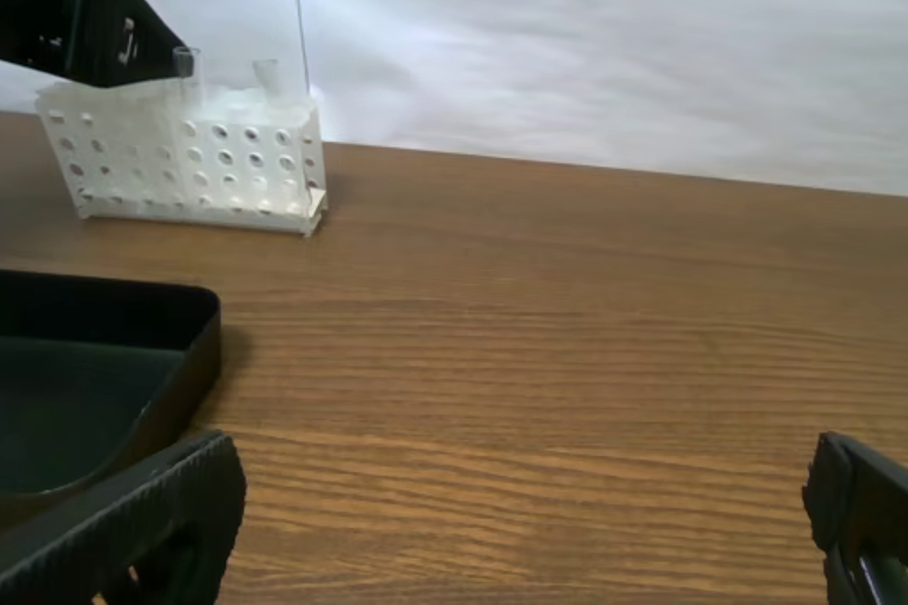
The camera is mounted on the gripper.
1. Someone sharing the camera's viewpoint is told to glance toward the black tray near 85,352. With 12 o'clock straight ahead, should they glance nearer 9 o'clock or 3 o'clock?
9 o'clock
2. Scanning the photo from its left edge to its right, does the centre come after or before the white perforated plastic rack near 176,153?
After
